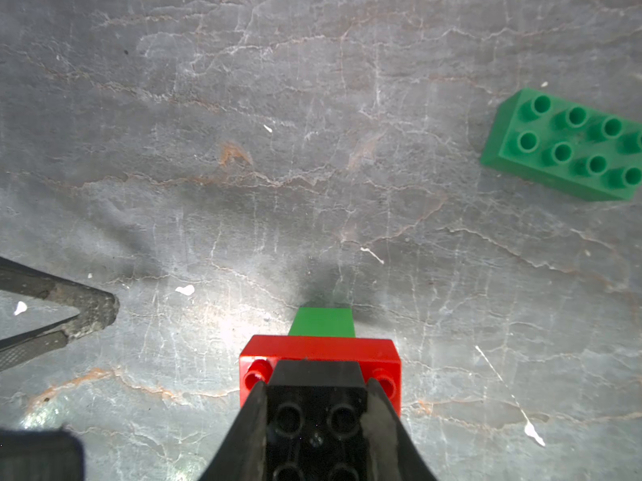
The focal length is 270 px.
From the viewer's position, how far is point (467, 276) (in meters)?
0.15

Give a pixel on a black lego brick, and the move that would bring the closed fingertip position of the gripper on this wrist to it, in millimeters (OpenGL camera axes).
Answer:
[315,417], offset (0, 0, 12)

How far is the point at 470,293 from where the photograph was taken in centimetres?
15.6

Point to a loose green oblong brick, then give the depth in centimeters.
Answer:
(572, 146), 12.9 centimeters

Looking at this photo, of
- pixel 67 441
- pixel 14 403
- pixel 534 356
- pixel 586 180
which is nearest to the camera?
pixel 67 441

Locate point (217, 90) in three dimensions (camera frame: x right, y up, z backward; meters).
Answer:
(-0.060, 0.082, -0.156)

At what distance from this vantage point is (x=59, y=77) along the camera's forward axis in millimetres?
161

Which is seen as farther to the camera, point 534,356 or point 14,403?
point 14,403

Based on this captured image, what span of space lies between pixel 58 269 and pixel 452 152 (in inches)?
9.91

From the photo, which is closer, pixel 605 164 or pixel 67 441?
pixel 67 441

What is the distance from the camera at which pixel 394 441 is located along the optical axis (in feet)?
0.22

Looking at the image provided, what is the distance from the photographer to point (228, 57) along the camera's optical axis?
0.15 m

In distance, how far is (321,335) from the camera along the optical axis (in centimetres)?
13.4

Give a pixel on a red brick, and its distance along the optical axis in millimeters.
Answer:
[319, 347], 114 millimeters

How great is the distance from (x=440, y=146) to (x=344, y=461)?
0.14 m

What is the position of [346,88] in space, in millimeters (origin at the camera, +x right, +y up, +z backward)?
(14, 79, -151)

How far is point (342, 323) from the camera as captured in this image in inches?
5.74

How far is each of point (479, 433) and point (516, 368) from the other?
0.139 ft

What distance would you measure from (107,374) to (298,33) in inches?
9.07

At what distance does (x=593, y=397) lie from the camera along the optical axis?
0.16 metres
